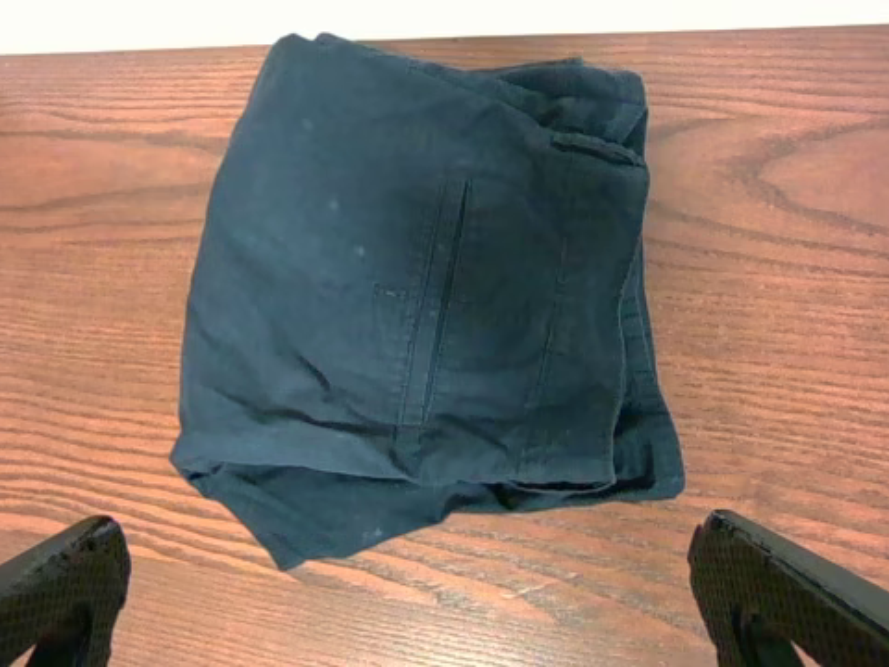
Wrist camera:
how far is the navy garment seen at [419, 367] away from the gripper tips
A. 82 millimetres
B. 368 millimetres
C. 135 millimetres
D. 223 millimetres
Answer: D
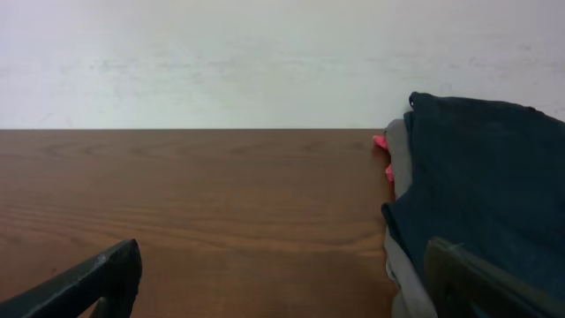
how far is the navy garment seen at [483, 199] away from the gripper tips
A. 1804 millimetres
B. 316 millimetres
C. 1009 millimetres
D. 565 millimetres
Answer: B
